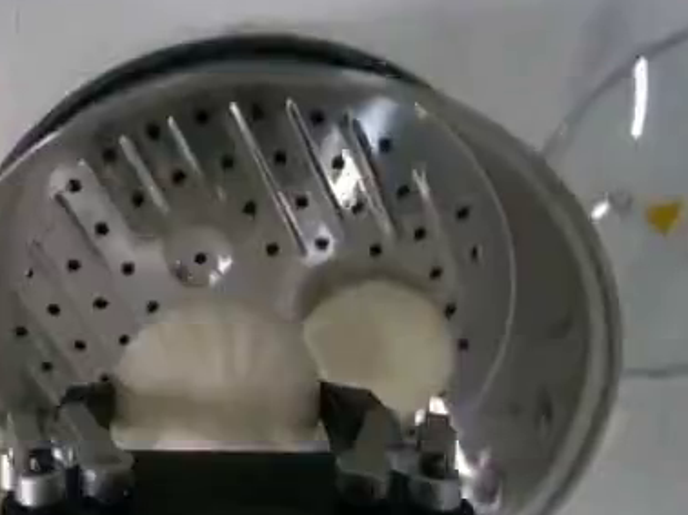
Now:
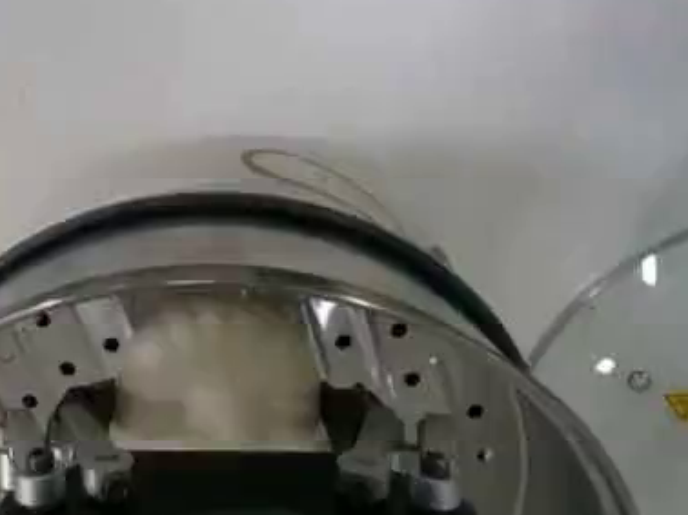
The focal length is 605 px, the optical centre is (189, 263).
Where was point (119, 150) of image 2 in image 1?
[112, 54]
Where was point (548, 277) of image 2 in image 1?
[522, 115]
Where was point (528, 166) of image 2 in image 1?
[489, 10]
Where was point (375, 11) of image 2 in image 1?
out of view
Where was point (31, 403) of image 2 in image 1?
[75, 263]
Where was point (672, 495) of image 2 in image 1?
[664, 307]
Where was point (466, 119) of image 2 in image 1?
out of view
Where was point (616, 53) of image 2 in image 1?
out of view
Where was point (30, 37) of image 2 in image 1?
out of view
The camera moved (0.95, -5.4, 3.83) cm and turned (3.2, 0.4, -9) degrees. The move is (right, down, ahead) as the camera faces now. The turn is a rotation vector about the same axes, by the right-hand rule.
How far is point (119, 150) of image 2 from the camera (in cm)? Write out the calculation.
Same point in image 1: (112, 54)
Lens distortion: small
Corrected for the turn = (112, 54) rotated by (-3.2, -0.4, 9) degrees = (140, 81)
Shift in y = 81 − 150 = -69 px
Pixels from centre = 81 − 263 = -182 px
Depth = (focal length × move down − pixels from centre × move ahead) / shift = (605 × (-5.4) − (-182) × 3.83) / (-69) = (-3267 − (-697.06)) / (-69) = -2569.94 / (-69) = 37.2 cm
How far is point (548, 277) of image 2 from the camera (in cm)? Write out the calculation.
Same point in image 1: (522, 115)
Lens distortion: small
Corrected for the turn = (522, 115) rotated by (-3.2, -0.4, 9) degrees = (530, 203)
Shift in y = 203 − 277 = -74 px
Pixels from centre = 203 − 263 = -60 px
Depth = (focal length × move down − pixels from centre × move ahead) / shift = (605 × (-5.4) − (-60) × 3.83) / (-74) = (-3267 − (-229.8)) / (-74) = -3037.2 / (-74) = 41.0 cm
